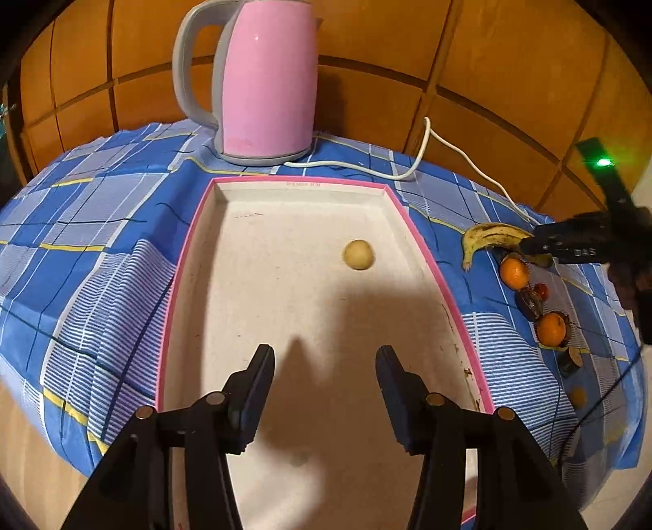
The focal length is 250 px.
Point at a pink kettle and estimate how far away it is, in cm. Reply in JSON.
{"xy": [263, 96], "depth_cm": 22.6}
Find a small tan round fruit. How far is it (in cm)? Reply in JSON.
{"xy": [358, 252], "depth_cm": 20.0}
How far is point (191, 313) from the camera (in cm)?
15.5
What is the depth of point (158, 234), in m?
0.177
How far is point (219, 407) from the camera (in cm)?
6.9
